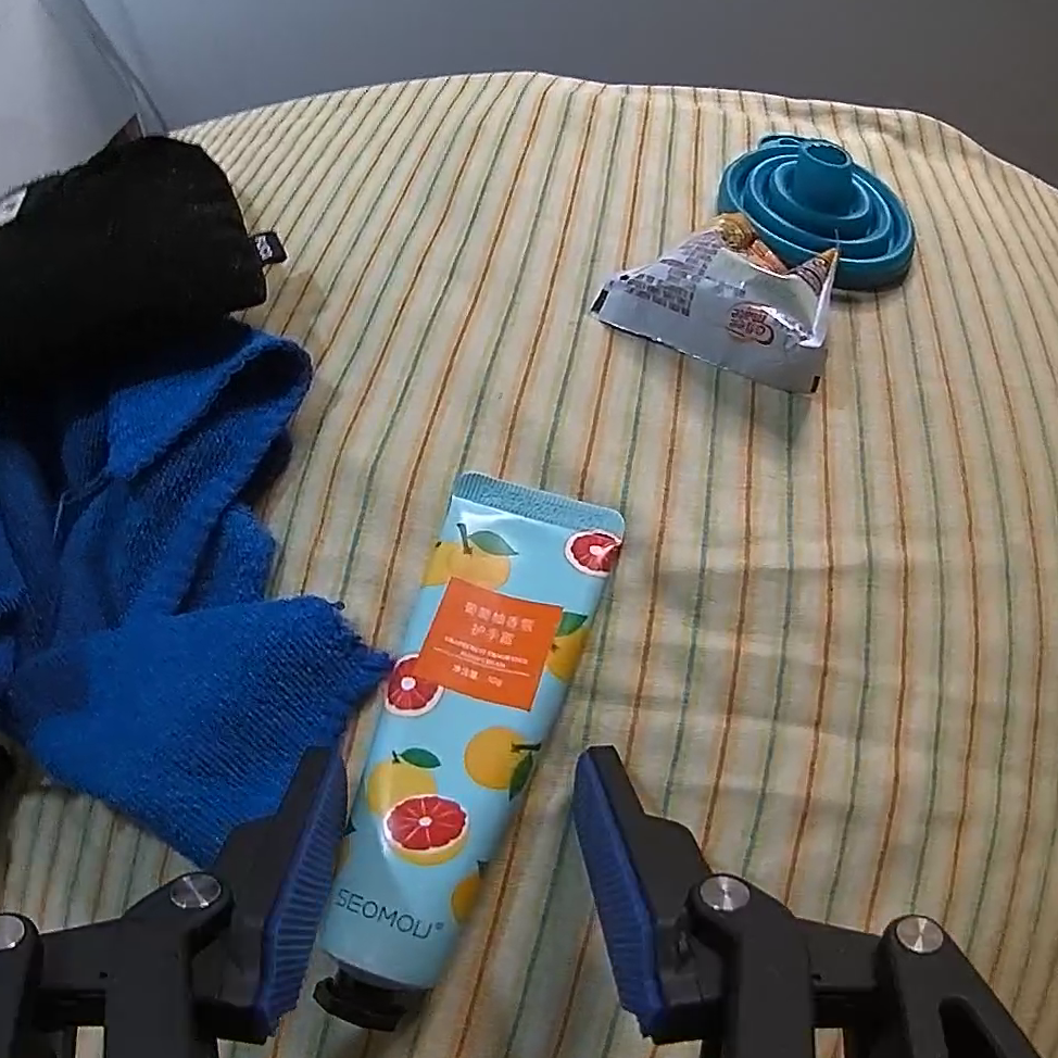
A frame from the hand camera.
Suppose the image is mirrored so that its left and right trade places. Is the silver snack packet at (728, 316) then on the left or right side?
left
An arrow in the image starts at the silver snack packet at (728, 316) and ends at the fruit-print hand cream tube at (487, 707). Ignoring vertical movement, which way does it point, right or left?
left
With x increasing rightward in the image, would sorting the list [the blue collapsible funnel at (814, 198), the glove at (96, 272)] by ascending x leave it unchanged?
no
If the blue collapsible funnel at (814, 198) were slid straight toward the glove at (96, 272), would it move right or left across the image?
left
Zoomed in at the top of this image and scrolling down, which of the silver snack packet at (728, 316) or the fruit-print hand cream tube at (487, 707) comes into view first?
the silver snack packet
